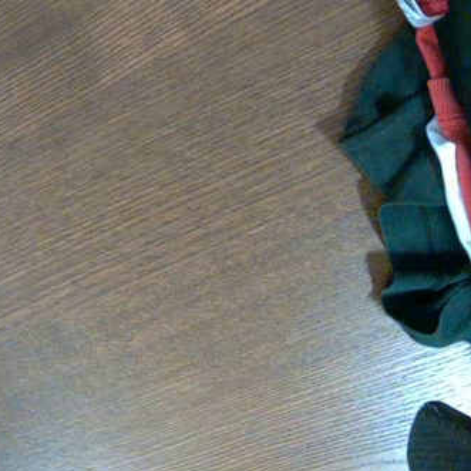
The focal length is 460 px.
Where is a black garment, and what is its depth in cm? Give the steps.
Pixel: (434, 300)
Edges: (373, 66), (445, 345)
Span in pixels = sqrt((445 - 373)^2 + (345 - 66)^2) = 288 px
True span ≈ 14.7 cm
Distance = focal length * true span / span in pixels = 460 * 14.7 / 288 = 23.5 cm
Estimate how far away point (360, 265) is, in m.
0.253
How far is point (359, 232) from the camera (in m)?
0.251
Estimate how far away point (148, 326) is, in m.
0.273
